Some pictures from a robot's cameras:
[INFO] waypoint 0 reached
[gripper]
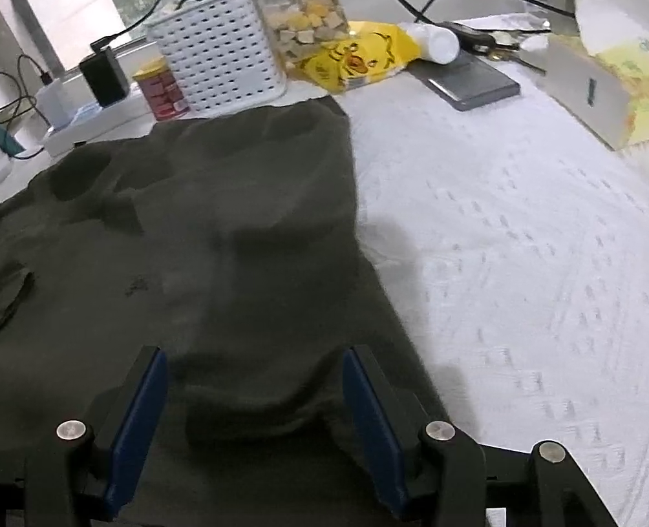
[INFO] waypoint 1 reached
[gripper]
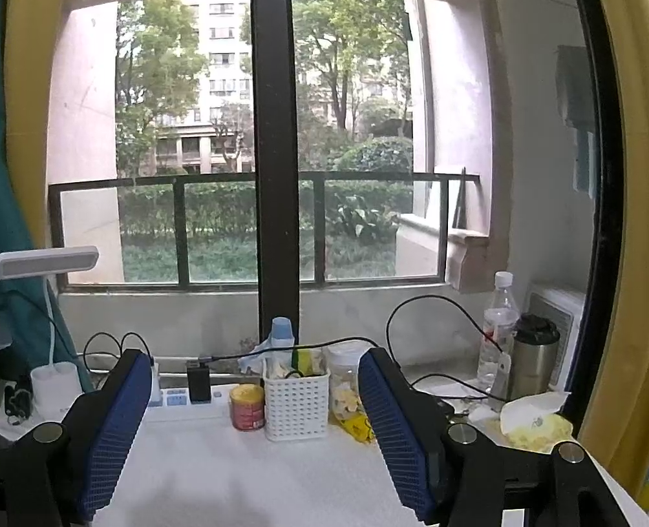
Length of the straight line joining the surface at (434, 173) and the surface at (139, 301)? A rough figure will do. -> The real-world distance between the surface at (434, 173) and the surface at (139, 301) is approximately 61 cm.
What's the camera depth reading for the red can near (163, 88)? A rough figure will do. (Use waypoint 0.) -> From the look of it, the red can near (163, 88) is 35 cm from the camera.
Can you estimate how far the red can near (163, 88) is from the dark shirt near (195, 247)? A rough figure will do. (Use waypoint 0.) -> The distance separating the dark shirt near (195, 247) and the red can near (163, 88) is roughly 23 cm.
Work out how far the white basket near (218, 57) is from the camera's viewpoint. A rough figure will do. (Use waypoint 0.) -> The distance from the camera to the white basket near (218, 57) is 31 cm.
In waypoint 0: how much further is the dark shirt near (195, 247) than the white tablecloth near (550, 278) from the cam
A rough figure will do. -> Relative to the white tablecloth near (550, 278), the dark shirt near (195, 247) is further back by 5 cm.
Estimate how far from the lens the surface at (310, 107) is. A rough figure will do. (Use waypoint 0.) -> Looking through the camera, the surface at (310, 107) is about 27 cm away.
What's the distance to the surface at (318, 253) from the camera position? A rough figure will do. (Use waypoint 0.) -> From the look of it, the surface at (318, 253) is 19 cm from the camera.
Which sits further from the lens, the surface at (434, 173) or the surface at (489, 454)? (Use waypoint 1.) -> Between the surface at (489, 454) and the surface at (434, 173), the greater distance from the camera belongs to the surface at (434, 173).
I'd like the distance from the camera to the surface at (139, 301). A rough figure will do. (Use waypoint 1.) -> Looking through the camera, the surface at (139, 301) is about 70 cm away.
